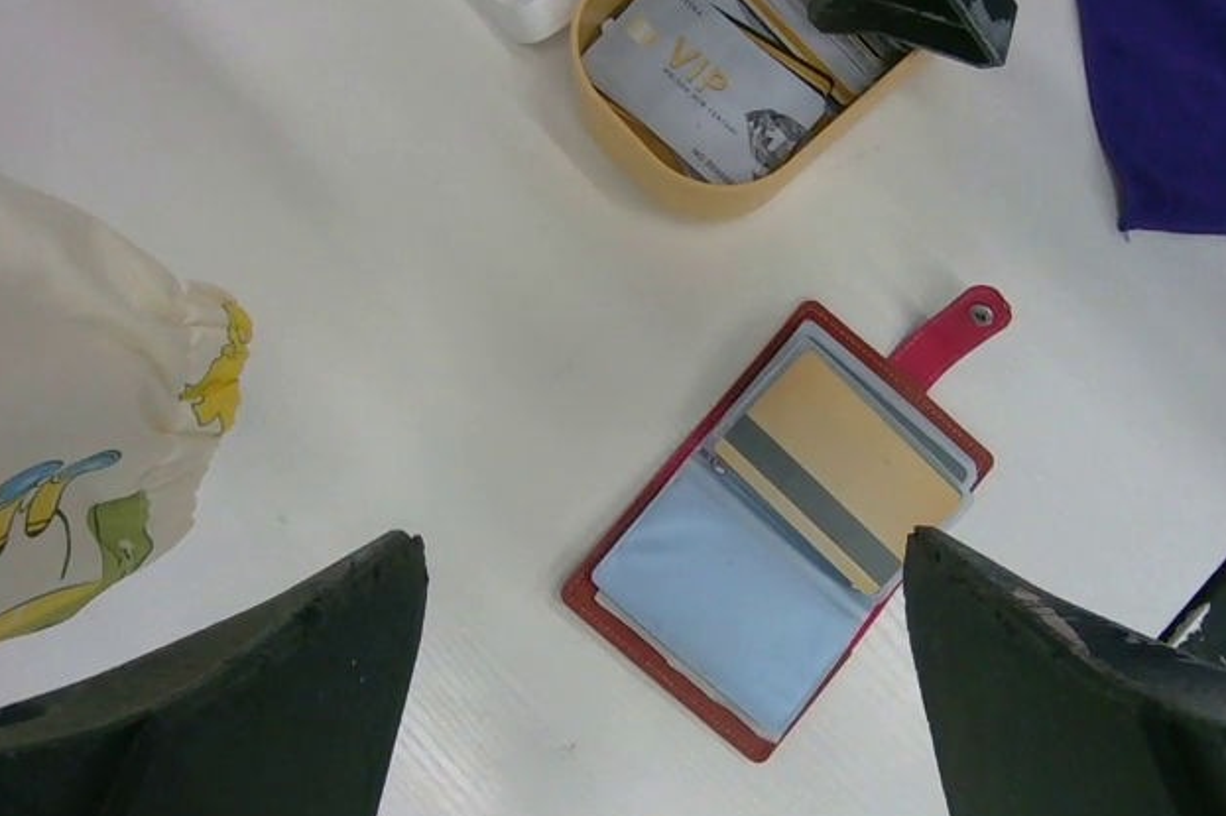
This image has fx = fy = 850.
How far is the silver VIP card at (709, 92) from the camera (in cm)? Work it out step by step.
Actual span ≈ 8.5 cm
Endpoints: (618, 16), (785, 156)
Span in the image = √((785 − 618)² + (156 − 16)²) = 218 px
Depth = focal length × actual span ÷ span in the image = 850 × 8.5 ÷ 218 = 33.1 cm
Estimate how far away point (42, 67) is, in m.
0.322
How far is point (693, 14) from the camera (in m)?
0.331
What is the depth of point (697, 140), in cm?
32.9
